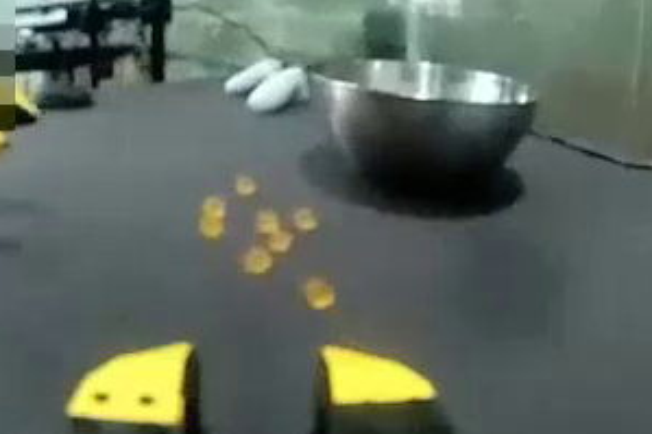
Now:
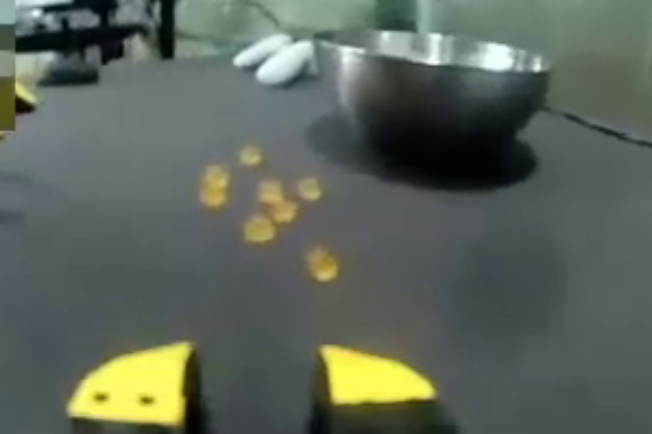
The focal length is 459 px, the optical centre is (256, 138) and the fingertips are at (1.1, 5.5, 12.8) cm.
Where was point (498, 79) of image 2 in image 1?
[484, 112]
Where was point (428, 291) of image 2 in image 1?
[423, 311]
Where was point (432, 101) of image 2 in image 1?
[423, 135]
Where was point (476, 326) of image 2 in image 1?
[471, 339]
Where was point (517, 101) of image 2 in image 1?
[504, 134]
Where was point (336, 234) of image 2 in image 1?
[332, 264]
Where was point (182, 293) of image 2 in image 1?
[181, 313]
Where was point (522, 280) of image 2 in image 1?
[514, 297]
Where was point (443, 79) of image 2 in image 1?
[433, 115]
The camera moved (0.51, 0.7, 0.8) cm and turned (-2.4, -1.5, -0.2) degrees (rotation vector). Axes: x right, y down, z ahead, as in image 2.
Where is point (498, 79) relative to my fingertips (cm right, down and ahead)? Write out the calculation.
Same point in image 1: (484, 112)
Lens distortion: too large to triangulate
Depth by eye ≈ 25.6 cm
Right of the camera ≈ 15.1 cm
Down from the camera ≈ -3.7 cm
From the fingertips = (right, down, depth) - fingertips = (15.1, -3.7, 25.6) - (1.1, 5.5, 12.8) = (14.0, -9.2, 12.8) cm
Would closing now pinch that exact spot? no
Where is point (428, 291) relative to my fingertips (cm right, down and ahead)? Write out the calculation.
Same point in image 1: (423, 311)
Lens distortion: too large to triangulate
Depth by eye ≈ 19.6 cm
Right of the camera ≈ 8.1 cm
Down from the camera ≈ 7.1 cm
From the fingertips = (right, down, depth) - fingertips = (8.1, 7.1, 19.6) - (1.1, 5.5, 12.8) = (7.0, 1.6, 6.8) cm
Would closing now pinch that exact spot? no
